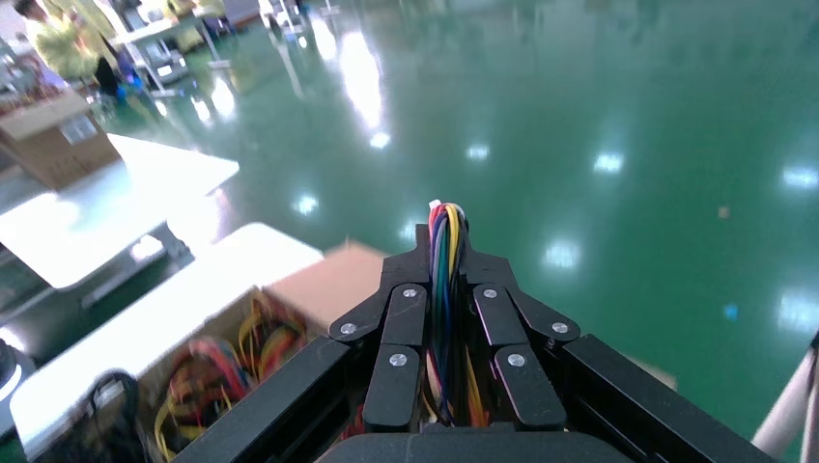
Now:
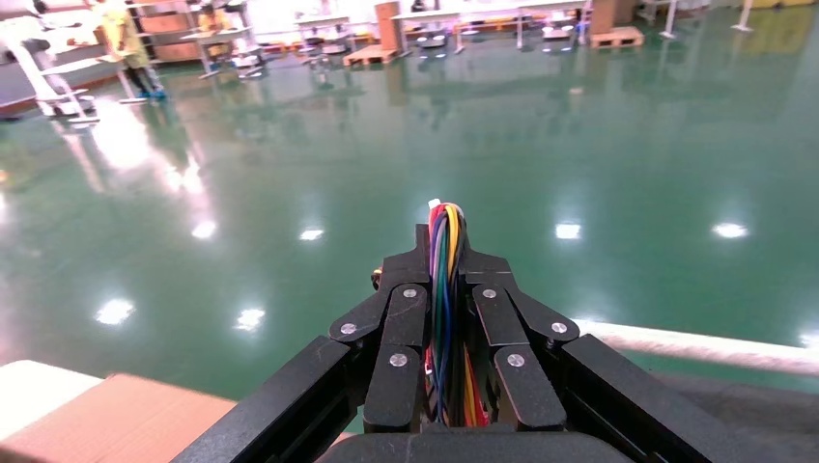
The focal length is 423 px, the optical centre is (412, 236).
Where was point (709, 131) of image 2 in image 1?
out of view
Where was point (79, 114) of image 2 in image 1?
[289, 26]
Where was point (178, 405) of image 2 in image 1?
hidden
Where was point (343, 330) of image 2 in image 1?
on the gripper
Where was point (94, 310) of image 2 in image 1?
[292, 199]
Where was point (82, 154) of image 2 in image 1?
[289, 64]
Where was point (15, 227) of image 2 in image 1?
[242, 124]
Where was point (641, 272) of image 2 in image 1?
out of view
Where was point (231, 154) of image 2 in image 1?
[409, 66]
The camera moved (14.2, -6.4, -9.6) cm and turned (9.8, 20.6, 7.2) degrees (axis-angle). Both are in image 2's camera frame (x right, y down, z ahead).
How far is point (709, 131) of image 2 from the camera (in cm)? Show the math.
Same point in image 1: out of view, so can't triangulate
Depth by eye ≈ 313.5 cm
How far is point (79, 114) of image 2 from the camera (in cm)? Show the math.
Same point in image 1: (289, 26)
Lens distortion: small
Corrected for the turn = (289, 26) rotated by (-9.8, -20.6, -7.2) degrees = (86, 107)
Disparity in x = 86 - 79 = 7 px, too small to triangulate
Depth by eye ≈ 503.8 cm
